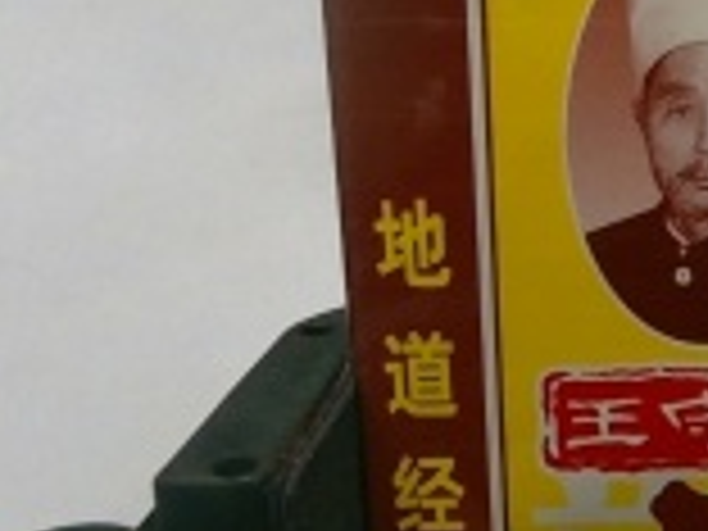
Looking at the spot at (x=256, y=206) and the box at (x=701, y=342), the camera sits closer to the box at (x=701, y=342).
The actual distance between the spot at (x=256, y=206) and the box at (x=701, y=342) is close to 0.22m.
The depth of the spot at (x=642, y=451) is 0.07m.
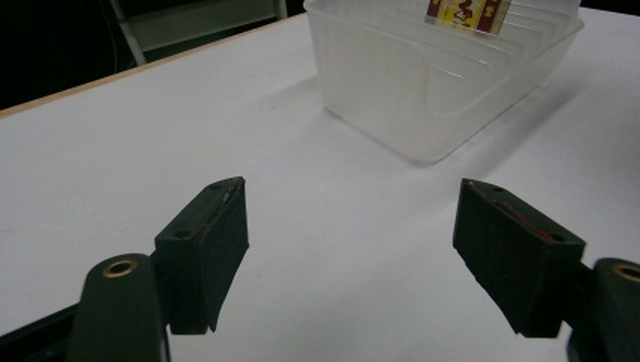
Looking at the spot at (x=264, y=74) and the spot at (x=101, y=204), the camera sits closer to the spot at (x=101, y=204).
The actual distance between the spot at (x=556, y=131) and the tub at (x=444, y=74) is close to 0.11m.
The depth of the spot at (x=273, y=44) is 0.43m.
